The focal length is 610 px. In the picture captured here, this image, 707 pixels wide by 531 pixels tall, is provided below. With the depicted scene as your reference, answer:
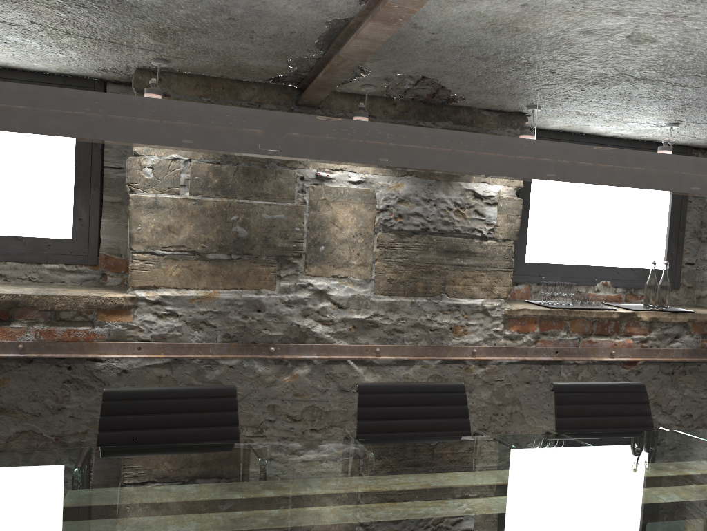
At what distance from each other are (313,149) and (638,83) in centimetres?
175

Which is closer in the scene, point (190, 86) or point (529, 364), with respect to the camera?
point (190, 86)

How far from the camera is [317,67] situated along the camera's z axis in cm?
266

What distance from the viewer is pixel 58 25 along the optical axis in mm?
2317

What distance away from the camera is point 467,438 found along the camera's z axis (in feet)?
7.45

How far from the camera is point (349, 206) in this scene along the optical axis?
3.18 m

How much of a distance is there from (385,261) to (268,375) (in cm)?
85

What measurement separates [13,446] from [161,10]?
2103mm

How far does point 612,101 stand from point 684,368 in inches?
72.0

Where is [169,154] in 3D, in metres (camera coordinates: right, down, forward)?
(-0.88, -0.53, 2.94)

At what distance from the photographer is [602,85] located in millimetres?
2691

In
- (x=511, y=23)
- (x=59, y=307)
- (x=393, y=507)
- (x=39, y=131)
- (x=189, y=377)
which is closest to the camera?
(x=39, y=131)

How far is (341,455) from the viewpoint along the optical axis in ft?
6.63

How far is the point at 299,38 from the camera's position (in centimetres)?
228

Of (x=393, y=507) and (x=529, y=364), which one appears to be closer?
(x=393, y=507)

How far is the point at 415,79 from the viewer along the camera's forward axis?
2.88 m

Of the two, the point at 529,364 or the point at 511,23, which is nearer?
the point at 511,23

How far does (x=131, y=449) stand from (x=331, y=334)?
140cm

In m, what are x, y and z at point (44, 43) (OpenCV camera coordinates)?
(-1.29, -0.93, 2.57)

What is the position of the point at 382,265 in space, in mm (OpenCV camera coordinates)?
(152, 2, 3252)

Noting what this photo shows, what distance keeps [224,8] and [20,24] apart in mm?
900

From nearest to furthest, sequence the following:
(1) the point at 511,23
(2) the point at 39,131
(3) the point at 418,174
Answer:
(2) the point at 39,131, (1) the point at 511,23, (3) the point at 418,174

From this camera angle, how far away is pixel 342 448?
2.08m
